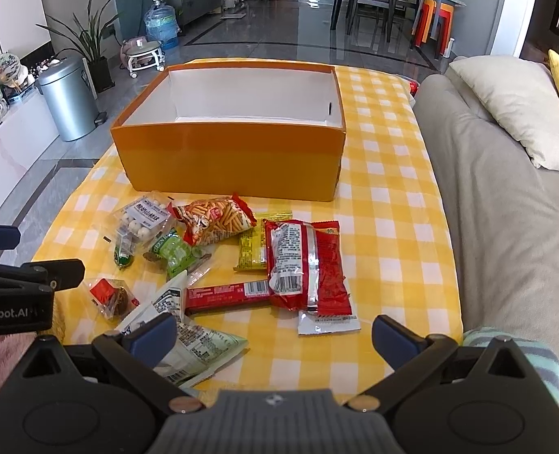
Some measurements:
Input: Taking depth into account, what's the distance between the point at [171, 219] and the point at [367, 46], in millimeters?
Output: 2569 mm.
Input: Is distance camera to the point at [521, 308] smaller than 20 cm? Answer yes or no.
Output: No.
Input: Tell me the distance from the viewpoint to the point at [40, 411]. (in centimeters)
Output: 3.9 cm.
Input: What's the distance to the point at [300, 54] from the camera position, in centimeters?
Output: 195.3 cm.
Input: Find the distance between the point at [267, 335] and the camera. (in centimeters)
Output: 28.8 cm.
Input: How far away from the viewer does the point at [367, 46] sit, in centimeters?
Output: 220.1 cm.
